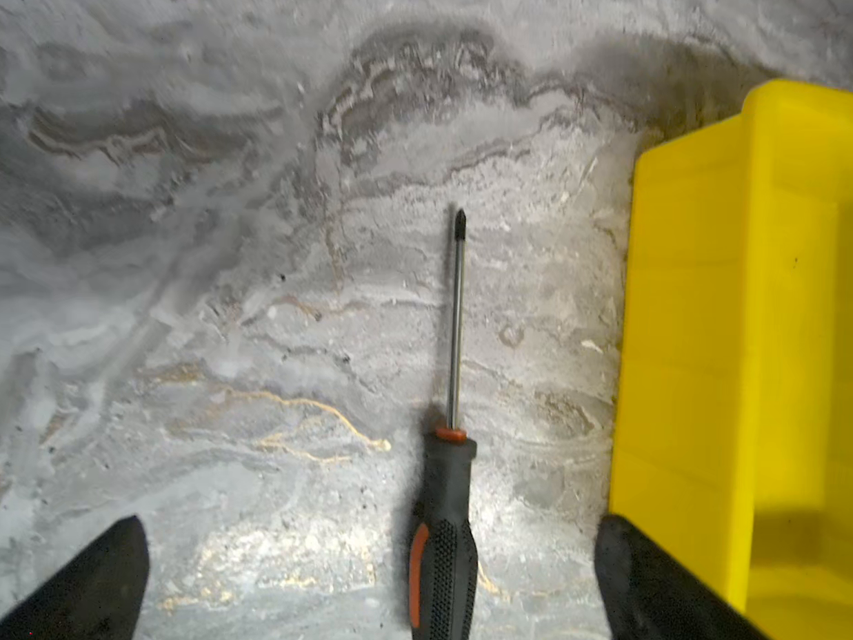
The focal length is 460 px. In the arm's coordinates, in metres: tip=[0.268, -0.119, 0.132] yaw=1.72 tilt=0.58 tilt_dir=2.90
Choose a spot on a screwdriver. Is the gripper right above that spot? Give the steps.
Screwdriver: pixel (443, 556)
Spot straight below the gripper: (307, 424)
Gap right in the picture ≈ 0.057 m
Gap up in the picture ≈ -0.052 m
Picture right, in the arm's axes = (cos(yaw), sin(yaw)) = (cos(1.72), sin(1.72)) = (-0.149, 0.989)
Picture up, in the arm's axes = (-sin(yaw), cos(yaw)) = (-0.989, -0.149)
Move = gap right × picture right + gap up × picture up = 0.057 × (-0.149, 0.989) + (-0.052) × (-0.989, -0.149) = (0.043, 0.064) m
New position = tip + move = (0.268, -0.119) + (0.043, 0.064) = (0.311, -0.055) m
Length of the move = √(0.043² + 0.064²) = 0.077 m
Lined up (within 0.02 m)? 0.077 ≥ 0.02, so no
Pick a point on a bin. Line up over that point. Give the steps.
Bin: pixel (815, 412)
Spot straight below the gripper: (307, 424)
Gap right in the picture ≈ 0.320 m
Gap up in the picture ≈ -0.011 m (as if seen from straight overhead; perspective puts the point's pixel above the landing spot)
Picture right, in the arm's axes = (cos(yaw), sin(yaw)) = (cos(1.72), sin(1.72)) = (-0.149, 0.989)
Picture up, in the arm's axes = (-sin(yaw), cos(yaw)) = (-0.989, -0.149)
Move = gap right × picture right + gap up × picture up = 0.320 × (-0.149, 0.989) + (-0.011) × (-0.989, -0.149) = (-0.037, 0.318) m
New position = tip + move = (0.268, -0.119) + (-0.037, 0.318) = (0.231, 0.199) m
Length of the move = √((-0.037)² + 0.318²) = 0.320 m
Lined up before the move (within 0.02 m)? 0.320 ≥ 0.02, so no
